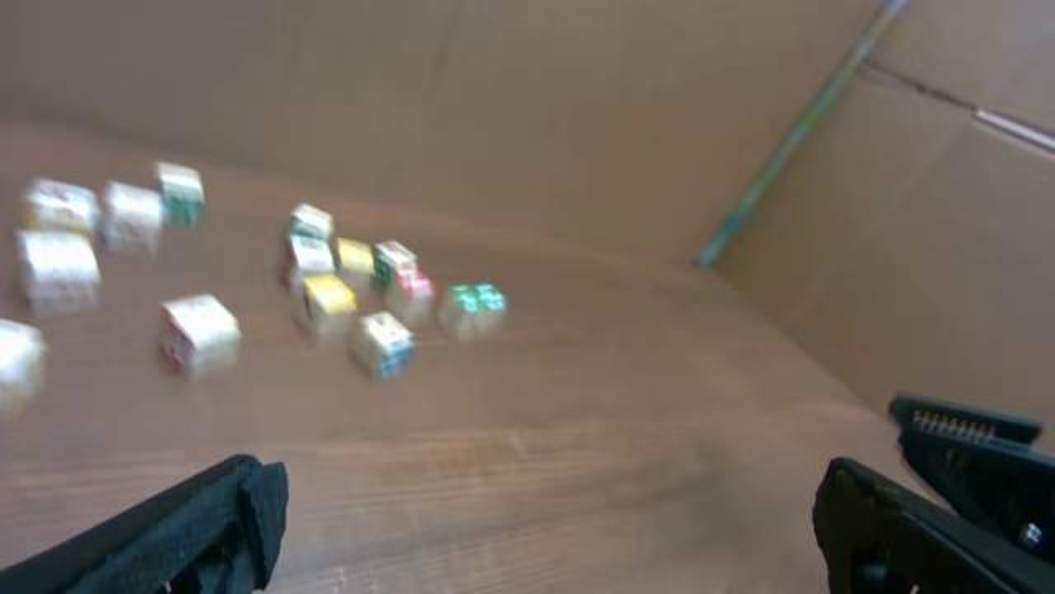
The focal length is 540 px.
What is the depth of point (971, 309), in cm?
80.3
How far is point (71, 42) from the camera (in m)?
0.452
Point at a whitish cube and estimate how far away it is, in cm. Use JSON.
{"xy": [60, 203], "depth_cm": 35.1}
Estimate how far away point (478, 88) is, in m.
0.647
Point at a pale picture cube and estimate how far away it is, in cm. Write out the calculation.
Position in the image: (200, 332)
Edge pixels: (162, 343), (238, 327)
Size in the image = sqrt((238 - 162)**2 + (343 - 327)**2) = 78 px
Physical size ~ 4.6 cm
Distance from the camera = focal length * physical size / size in the image = 540 * 4.6 / 78 = 31.8 cm
